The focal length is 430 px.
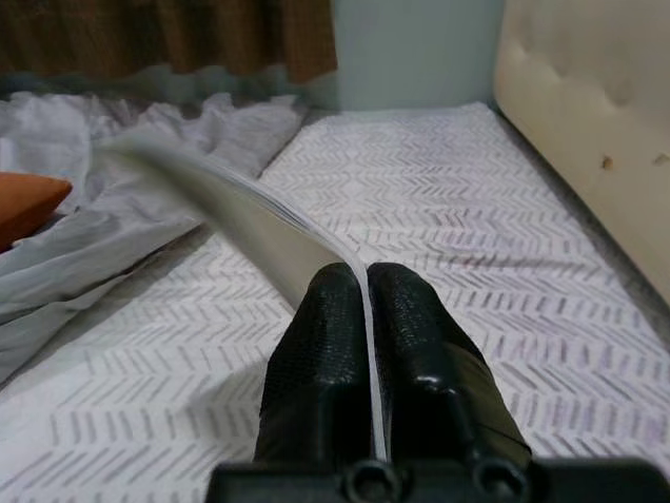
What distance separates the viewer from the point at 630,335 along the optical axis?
418 millimetres

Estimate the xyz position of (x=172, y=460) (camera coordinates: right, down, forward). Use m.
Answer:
(-0.131, 0.169, 0.345)

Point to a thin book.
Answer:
[225, 204]

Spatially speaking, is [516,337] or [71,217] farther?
[71,217]

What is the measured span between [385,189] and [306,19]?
0.396 metres

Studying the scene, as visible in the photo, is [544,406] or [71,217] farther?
[71,217]

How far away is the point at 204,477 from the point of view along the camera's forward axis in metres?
0.334

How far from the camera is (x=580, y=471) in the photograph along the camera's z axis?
51 millimetres

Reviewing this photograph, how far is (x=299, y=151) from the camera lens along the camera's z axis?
0.830 m

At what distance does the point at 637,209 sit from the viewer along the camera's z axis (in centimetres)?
44.5

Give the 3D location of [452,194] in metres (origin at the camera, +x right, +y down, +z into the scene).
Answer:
(0.182, -0.087, 0.659)

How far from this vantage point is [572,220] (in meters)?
0.582

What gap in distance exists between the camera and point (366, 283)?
0.088 meters

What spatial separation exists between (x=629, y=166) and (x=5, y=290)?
25.47 inches

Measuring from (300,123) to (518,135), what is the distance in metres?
0.438

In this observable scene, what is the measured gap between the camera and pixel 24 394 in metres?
0.403

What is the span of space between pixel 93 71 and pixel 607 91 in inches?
35.59

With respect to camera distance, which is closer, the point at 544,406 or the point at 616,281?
the point at 544,406
